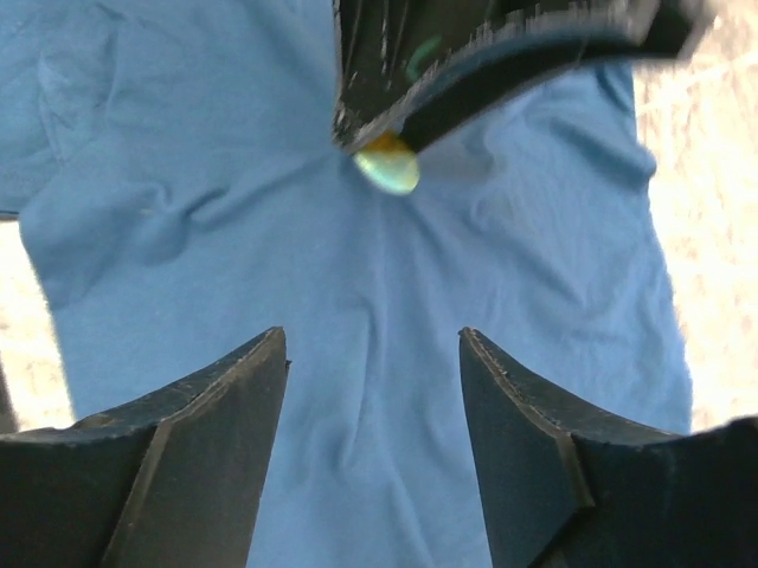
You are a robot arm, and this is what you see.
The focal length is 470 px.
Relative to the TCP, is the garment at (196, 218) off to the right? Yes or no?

no

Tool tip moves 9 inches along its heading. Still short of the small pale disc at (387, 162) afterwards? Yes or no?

no

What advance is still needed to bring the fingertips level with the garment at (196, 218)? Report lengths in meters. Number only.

0.120

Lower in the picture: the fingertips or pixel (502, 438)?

pixel (502, 438)

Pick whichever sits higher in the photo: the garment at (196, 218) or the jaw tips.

the garment at (196, 218)

